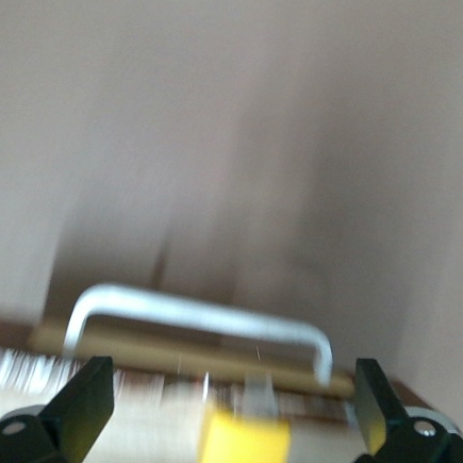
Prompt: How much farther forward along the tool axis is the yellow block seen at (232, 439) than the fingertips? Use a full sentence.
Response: The approach-axis offset between the TCP and the yellow block seen at (232, 439) is 0.084 m.

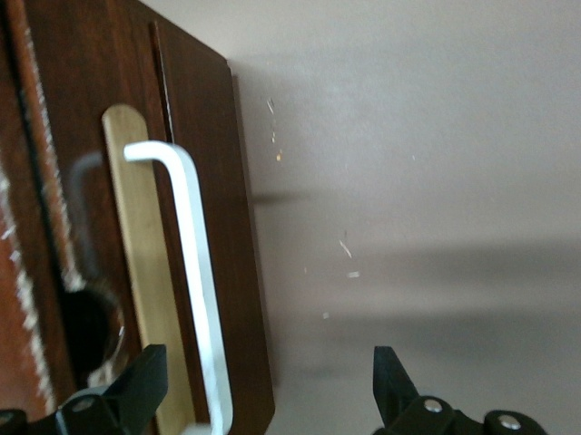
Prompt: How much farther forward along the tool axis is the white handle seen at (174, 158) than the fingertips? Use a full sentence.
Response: The approach-axis offset between the TCP and the white handle seen at (174, 158) is 0.009 m.

